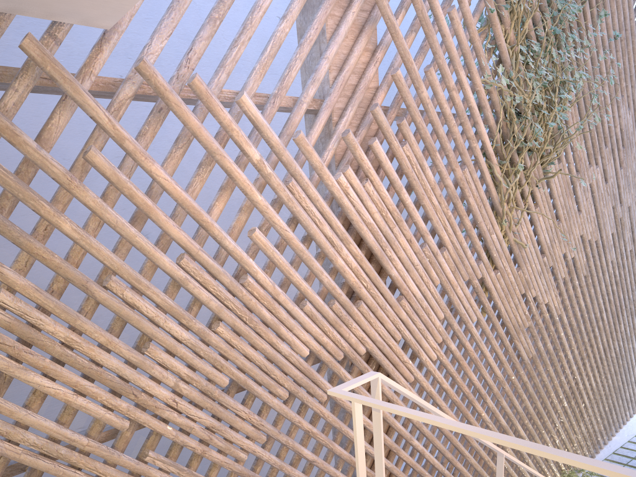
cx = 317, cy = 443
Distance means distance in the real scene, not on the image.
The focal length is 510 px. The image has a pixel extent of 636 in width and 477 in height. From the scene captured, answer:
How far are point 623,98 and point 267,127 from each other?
2933 millimetres

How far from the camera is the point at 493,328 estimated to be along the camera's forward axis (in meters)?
2.70

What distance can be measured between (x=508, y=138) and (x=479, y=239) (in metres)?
0.43

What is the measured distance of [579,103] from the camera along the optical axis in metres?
2.71

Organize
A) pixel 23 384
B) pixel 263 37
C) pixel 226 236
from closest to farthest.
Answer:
1. pixel 226 236
2. pixel 23 384
3. pixel 263 37

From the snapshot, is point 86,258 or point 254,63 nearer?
point 86,258

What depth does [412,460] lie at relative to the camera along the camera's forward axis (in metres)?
2.27

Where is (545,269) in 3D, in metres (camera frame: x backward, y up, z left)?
(-2.84, 0.97, -1.26)

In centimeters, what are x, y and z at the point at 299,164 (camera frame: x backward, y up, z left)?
(-153, 84, 6)

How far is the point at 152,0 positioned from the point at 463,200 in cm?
183

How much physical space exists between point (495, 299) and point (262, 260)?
150 centimetres

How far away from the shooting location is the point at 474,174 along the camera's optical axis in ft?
6.95

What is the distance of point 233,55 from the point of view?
1.31 meters

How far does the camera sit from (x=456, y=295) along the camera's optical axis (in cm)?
223

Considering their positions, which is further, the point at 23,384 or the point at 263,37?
the point at 263,37

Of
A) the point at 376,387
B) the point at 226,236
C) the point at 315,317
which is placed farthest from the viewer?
the point at 315,317

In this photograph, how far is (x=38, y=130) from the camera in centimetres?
233

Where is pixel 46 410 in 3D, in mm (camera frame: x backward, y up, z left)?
(-2659, 172, 1414)

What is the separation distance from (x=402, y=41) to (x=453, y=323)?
103cm

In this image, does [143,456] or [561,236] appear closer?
[143,456]

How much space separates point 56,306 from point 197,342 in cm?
36

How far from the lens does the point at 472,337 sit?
246 cm

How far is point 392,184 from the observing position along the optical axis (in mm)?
1790
